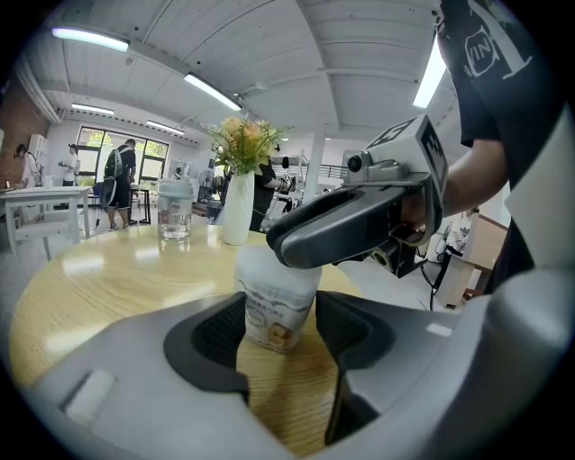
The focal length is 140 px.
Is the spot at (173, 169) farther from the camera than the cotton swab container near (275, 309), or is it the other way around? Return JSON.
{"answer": "spot at (173, 169)"}
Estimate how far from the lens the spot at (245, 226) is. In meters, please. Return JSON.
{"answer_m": 0.346}
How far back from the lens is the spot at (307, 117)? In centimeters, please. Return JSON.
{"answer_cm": 261.3}
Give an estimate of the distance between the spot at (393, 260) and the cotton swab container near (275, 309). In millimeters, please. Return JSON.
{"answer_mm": 120}
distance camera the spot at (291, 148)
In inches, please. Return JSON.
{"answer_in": 184.0}
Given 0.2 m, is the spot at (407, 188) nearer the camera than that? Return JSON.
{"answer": true}
